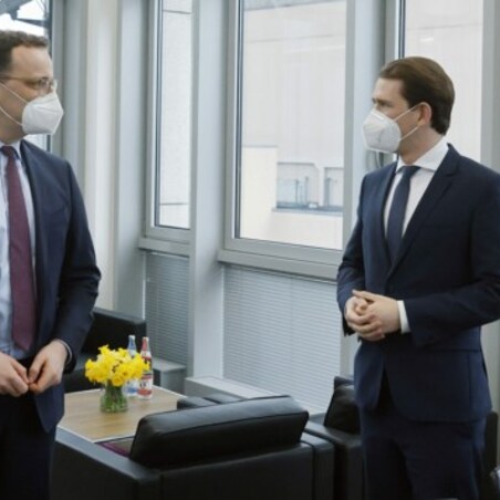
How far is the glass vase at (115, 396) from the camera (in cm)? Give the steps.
Endpoints: (111, 384), (111, 413)
True span ≈ 13.0 cm
Apparent span = 413 − 384 = 29 px
Focal length ≈ 1070 px
Depth = focal length × true span / apparent span = 1070 × 13.0 / 29 = 479.7 cm
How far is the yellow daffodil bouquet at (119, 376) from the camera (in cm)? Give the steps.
Endpoints: (106, 345), (106, 413)
True span ≈ 29.8 cm
Apparent span = 413 − 345 = 68 px
Depth = focal length × true span / apparent span = 1070 × 29.8 / 68 = 468.9 cm
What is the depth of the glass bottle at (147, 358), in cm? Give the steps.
Endpoints: (148, 336), (143, 398)
True span ≈ 29.4 cm
Apparent span = √((148 − 143)² + (398 − 336)²) = 62 px
Depth = focal length × true span / apparent span = 1070 × 29.4 / 62 = 507.4 cm
